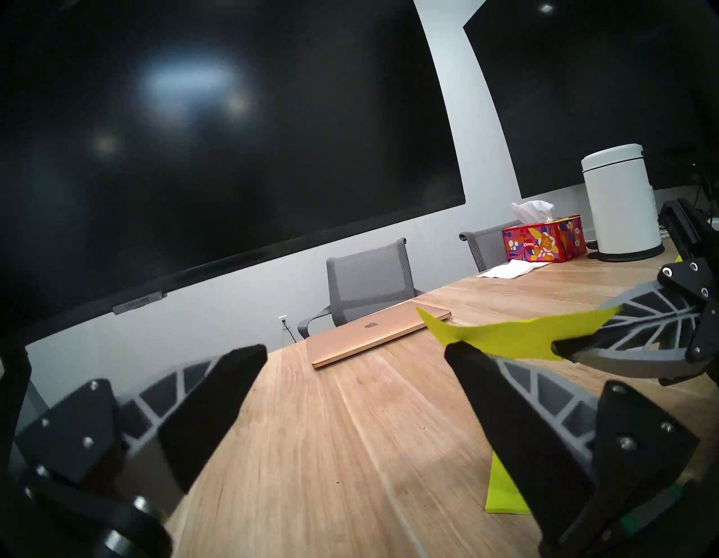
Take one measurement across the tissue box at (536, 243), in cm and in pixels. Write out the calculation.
Real size ≈ 24.6 cm
Endpoints: (505, 249), (583, 236)
Apparent size = sqrt((583 - 505)^2 + (249 - 236)^2) = 79 px
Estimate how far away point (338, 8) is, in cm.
27.2
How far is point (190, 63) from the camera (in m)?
0.214
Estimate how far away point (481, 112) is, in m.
2.551
